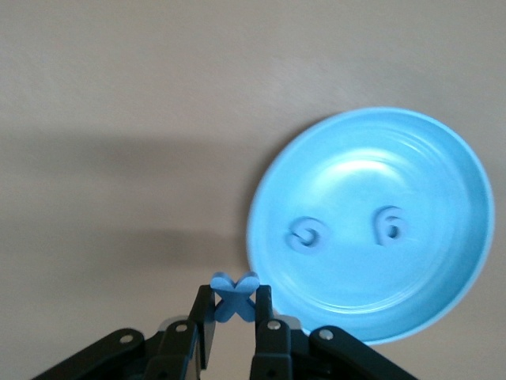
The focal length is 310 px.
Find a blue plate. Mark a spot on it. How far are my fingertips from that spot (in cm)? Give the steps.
Where the fingertips would meet: at (234, 302), depth ≈ 16.4 cm
Blue plate: at (371, 221), depth ≈ 26.0 cm
Ahead = object depth - fingertip depth = 26.0 - 16.4 = 9.6 cm
Right of the fingertips ≈ 11.1 cm
Down from the fingertips ≈ -3.4 cm
Total distance = √(ahead² + right² + down²) = √(9.6² + 11.1² + (-3.4)²) = 15.1 cm
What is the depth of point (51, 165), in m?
0.238
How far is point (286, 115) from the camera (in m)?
0.242
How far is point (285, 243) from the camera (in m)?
0.255
